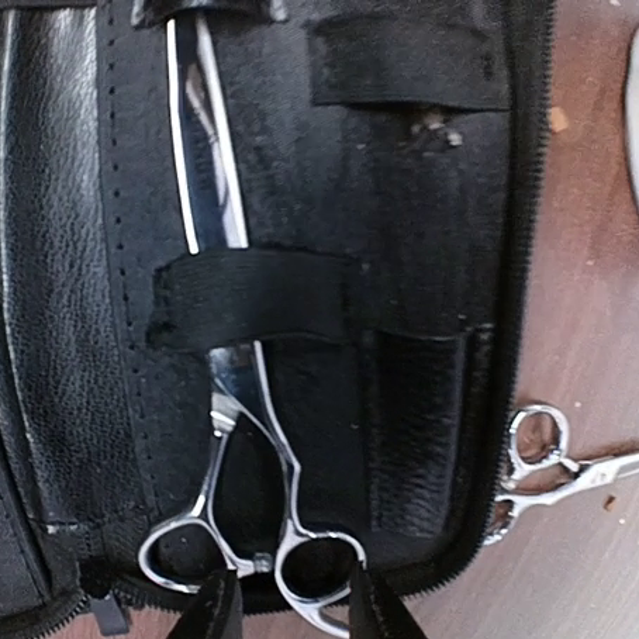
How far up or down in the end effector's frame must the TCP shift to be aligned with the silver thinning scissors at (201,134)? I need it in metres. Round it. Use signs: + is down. -0.09
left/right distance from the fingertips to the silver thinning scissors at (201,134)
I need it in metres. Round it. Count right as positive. -0.02
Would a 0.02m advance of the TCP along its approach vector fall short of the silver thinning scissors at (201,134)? yes
